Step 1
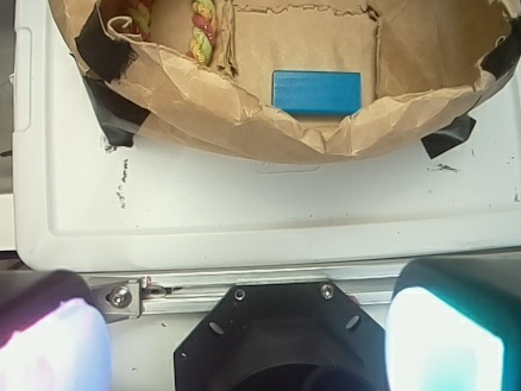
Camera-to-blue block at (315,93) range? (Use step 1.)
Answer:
28 cm
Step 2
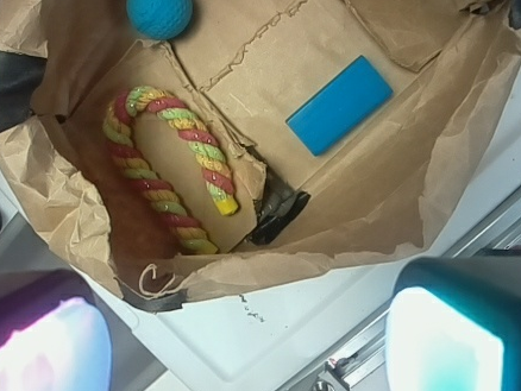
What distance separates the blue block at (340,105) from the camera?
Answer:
24 cm
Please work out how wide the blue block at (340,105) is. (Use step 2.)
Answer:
3 cm
